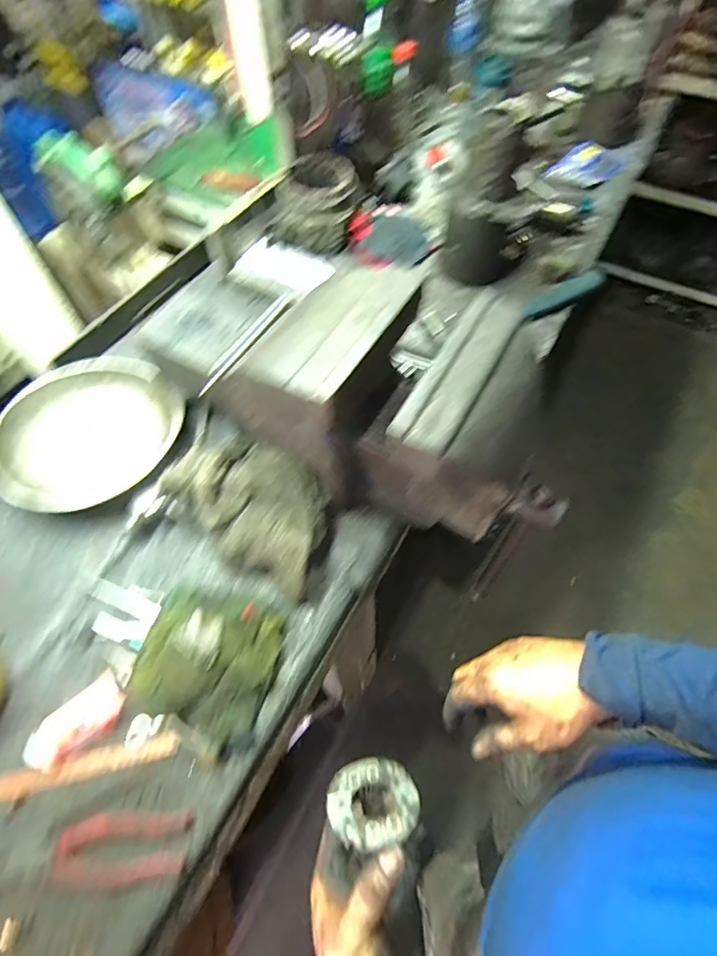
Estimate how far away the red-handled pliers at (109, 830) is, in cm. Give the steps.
Edges: (51, 857), (185, 857)
Physical size parallel to the image plane ≈ 13.1 cm
Size in pixels = 185 − 51 = 134 px
Focal length ≈ 470 px
Distance = focal length × physical size ÷ size in pixels = 470 × 13.1 ÷ 134 = 45.9 cm
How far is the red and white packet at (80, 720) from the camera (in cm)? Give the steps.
Edges: (26, 766), (122, 690)
Physical size parallel to the image plane ≈ 13.2 cm
Size in pixels = √((122 − 26)² + (766 − 690)²) = 122 px
Distance = focal length × physical size ÷ size in pixels = 470 × 13.2 ÷ 122 = 50.9 cm
